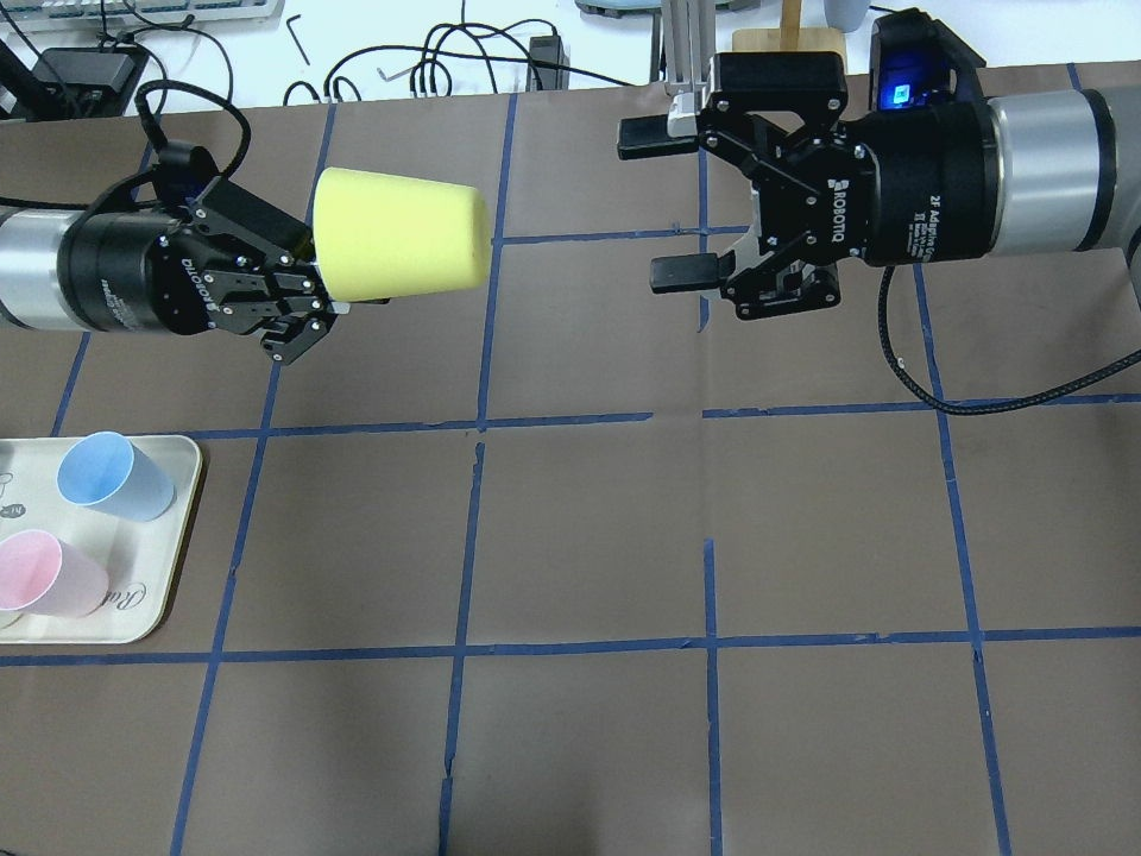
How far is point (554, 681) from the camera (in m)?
0.778
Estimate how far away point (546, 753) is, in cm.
75.0
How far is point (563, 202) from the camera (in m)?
1.010
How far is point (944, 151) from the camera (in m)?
0.375
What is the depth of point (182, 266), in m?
0.497
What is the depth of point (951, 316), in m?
0.913
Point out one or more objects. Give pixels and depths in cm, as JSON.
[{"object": "pink plastic cup", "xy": [23, 570], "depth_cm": 80.5}, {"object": "beige plastic tray", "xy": [79, 539], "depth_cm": 86.5}]
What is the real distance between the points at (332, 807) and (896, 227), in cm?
69.8
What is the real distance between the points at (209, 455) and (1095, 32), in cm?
127.9
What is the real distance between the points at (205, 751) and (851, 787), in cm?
59.1
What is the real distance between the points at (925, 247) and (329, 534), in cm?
68.9
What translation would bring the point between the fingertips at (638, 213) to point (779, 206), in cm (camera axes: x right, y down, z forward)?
7.0, 0.1, -1.9
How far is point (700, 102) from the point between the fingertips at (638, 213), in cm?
7.6
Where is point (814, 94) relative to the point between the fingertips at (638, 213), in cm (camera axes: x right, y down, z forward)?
7.9, -3.2, -7.3
